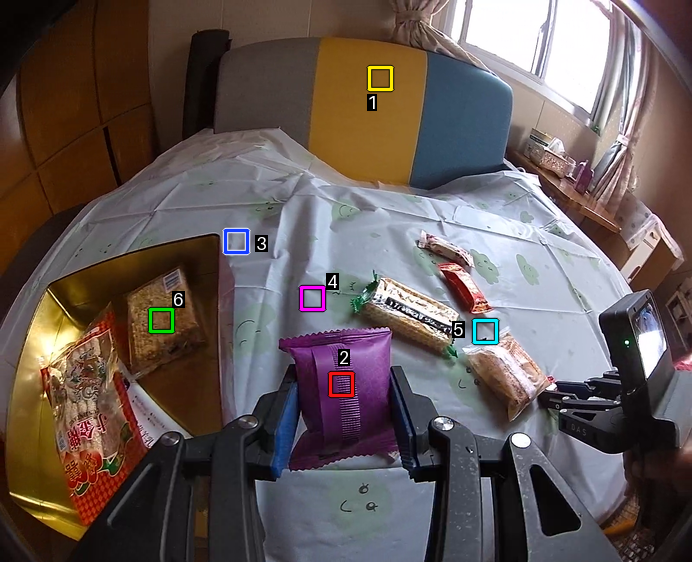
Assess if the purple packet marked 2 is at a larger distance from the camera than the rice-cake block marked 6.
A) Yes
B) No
B
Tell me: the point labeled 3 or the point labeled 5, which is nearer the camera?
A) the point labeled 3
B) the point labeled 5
B
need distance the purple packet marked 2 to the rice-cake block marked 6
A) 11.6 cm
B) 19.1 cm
B
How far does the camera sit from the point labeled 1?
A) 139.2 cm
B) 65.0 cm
B
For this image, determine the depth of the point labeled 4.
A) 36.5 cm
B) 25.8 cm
B
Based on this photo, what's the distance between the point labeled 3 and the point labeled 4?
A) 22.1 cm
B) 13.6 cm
B
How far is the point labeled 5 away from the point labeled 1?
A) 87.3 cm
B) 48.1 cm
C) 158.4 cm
A
